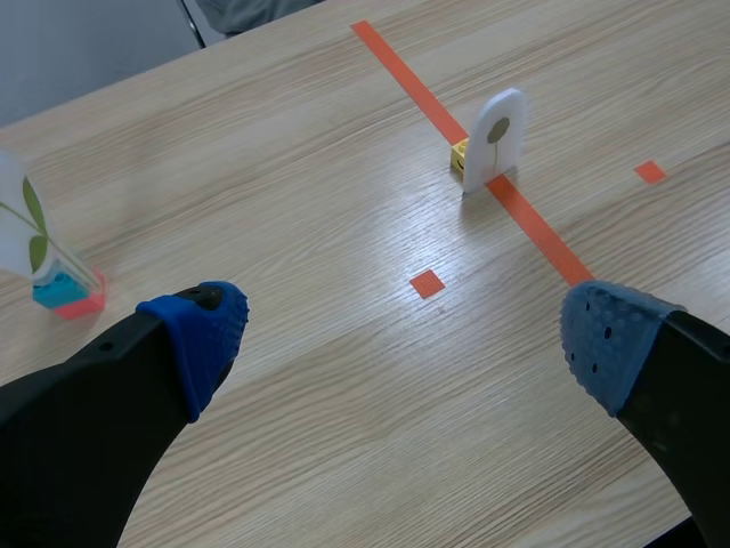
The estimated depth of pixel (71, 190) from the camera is 17 inches.
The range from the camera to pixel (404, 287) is 14 inches.
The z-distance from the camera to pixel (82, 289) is 13 inches.
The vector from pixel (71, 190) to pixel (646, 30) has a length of 23 inches.
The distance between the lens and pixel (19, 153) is 18 inches.
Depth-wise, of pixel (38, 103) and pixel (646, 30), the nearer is pixel (646, 30).
